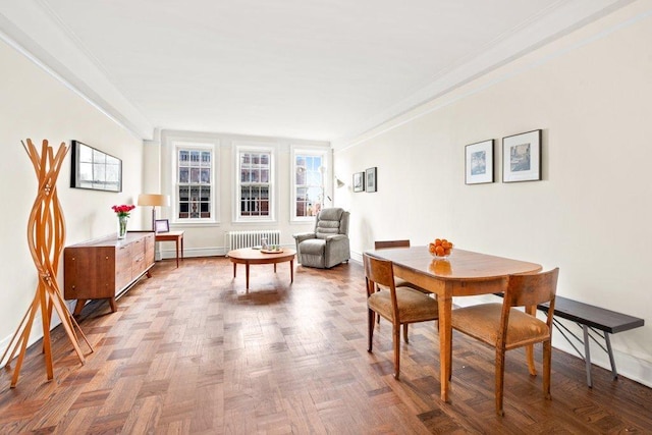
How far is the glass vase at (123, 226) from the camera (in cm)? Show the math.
Edge pixels: (123, 216), (123, 238)
Physical span ≈ 30.6 cm
Span in pixels = 238 - 216 = 22 px
Focal length ≈ 320 px
Distance from the camera = focal length × physical span / span in pixels = 320 × 30.6 / 22 = 445.1 cm
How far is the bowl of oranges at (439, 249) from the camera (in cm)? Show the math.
Edge pixels: (428, 247), (453, 247)
Physical span ≈ 19.9 cm
Span in pixels = 453 - 428 = 25 px
Distance from the camera = focal length × physical span / span in pixels = 320 × 19.9 / 25 = 254.7 cm
